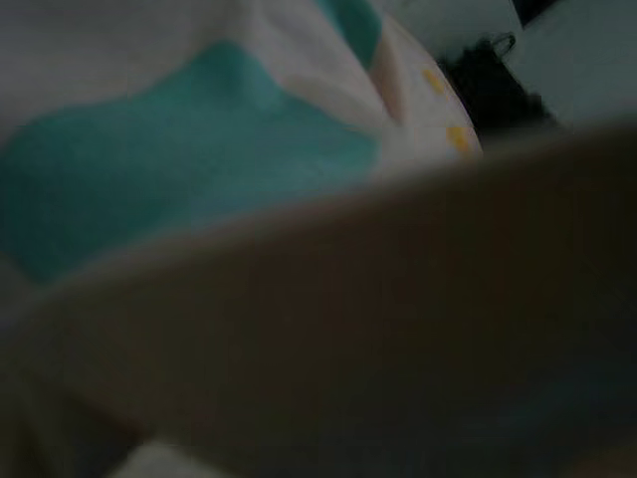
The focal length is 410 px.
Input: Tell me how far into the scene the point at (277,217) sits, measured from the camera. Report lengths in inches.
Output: 3.1
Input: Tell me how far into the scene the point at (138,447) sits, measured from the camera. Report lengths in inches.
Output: 2.4
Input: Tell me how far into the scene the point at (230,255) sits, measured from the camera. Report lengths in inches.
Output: 2.9
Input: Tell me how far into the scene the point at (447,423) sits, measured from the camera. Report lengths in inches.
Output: 2.8
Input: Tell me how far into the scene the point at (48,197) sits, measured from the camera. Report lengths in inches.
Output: 2.7
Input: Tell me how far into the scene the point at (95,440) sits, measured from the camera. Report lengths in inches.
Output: 2.4
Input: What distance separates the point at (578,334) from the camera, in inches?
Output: 3.0
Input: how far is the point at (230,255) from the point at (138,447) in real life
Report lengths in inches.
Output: 1.3
